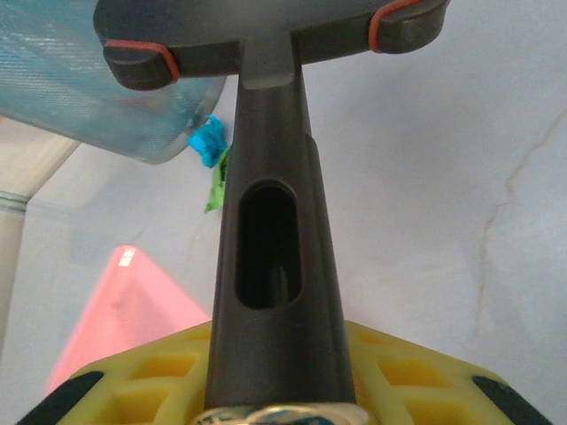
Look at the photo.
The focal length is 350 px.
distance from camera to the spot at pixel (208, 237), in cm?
35.0 cm
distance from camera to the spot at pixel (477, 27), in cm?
23.0 cm
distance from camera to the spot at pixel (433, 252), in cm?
21.1 cm
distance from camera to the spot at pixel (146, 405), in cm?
6.0 cm
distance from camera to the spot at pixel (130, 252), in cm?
43.9 cm
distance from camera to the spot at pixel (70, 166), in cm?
67.3 cm
